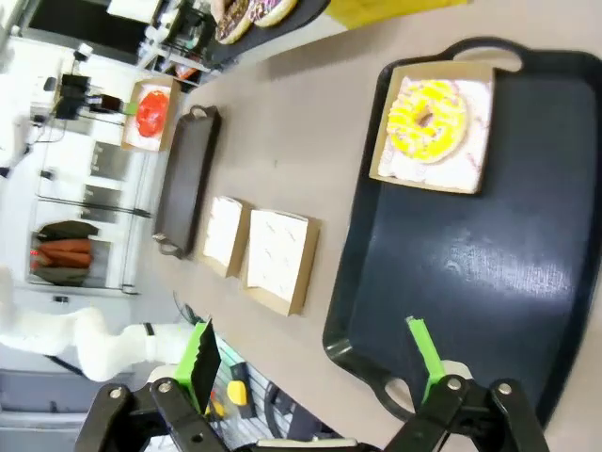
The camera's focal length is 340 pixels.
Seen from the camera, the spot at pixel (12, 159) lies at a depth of 46 cm.
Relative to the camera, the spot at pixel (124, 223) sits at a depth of 379 cm.
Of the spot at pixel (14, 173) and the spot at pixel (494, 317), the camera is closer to the spot at pixel (494, 317).
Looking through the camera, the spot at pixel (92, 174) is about 342 cm away.
